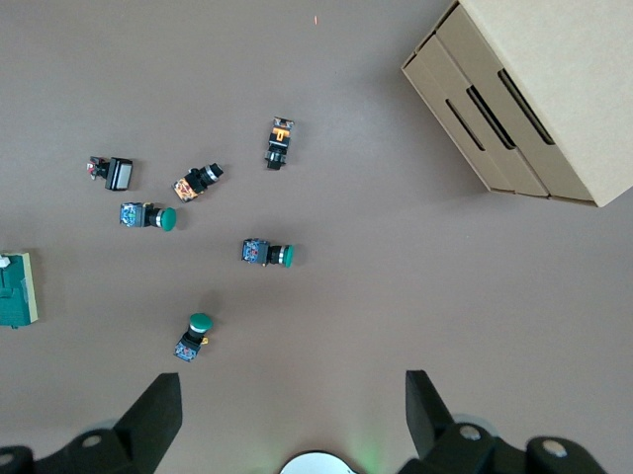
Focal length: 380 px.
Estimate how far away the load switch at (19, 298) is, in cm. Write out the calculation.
True span ≈ 12.0 cm
Opposite edges: (19, 254), (19, 326)
Apparent span = 326 - 254 = 72 px
Depth = focal length × true span / apparent span = 380 × 12.0 / 72 = 63.3 cm
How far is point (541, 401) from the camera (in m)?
0.689
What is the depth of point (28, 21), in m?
0.571
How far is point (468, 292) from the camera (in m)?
0.651
